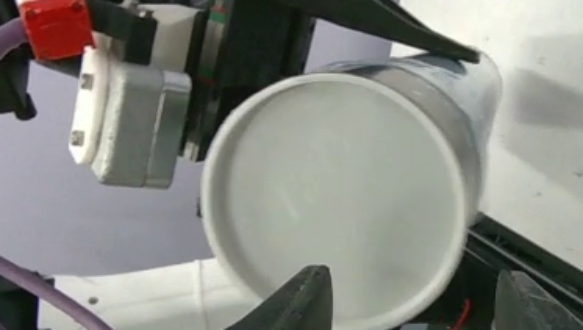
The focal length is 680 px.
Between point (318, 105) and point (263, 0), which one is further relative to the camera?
point (263, 0)

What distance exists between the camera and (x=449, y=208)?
0.155 metres

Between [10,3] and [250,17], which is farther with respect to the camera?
[10,3]

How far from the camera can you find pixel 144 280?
53.0 cm

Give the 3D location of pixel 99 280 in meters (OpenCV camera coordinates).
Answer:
(-0.139, 0.086, 0.534)

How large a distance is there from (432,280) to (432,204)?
0.020 metres

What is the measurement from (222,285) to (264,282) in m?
0.354

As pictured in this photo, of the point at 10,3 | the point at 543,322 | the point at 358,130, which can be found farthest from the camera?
the point at 10,3

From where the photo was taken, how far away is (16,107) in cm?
36.3

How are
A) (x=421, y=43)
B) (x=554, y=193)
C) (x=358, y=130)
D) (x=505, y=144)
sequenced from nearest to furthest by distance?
(x=358, y=130)
(x=421, y=43)
(x=554, y=193)
(x=505, y=144)

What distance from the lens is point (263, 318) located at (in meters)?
0.111

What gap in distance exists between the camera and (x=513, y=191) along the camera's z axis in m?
0.529

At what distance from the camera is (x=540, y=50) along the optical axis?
0.513 metres

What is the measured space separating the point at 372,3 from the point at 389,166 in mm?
159

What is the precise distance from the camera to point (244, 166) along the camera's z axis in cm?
17.1

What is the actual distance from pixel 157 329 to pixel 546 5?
0.381m

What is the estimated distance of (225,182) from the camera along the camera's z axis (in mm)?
174

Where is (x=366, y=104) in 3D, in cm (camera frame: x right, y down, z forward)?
(1.8, -1.4, 15.7)

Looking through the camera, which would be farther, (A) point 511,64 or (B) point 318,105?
(A) point 511,64

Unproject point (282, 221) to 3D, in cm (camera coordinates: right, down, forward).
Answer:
(-0.2, 1.4, 17.1)

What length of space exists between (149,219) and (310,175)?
67.7 centimetres

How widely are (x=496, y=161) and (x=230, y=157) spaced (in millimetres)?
428

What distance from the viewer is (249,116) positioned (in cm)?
16.8
